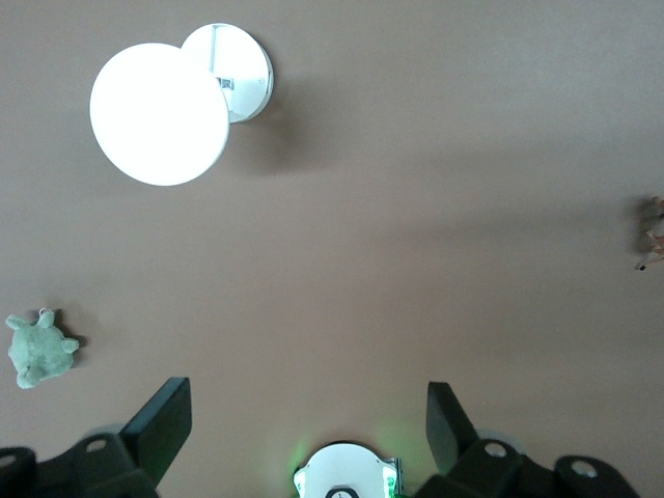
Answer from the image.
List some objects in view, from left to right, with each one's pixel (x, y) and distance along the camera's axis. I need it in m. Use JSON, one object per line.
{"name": "green plush toy", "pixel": [38, 351], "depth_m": 0.634}
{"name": "white round lamp", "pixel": [162, 114], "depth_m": 0.344}

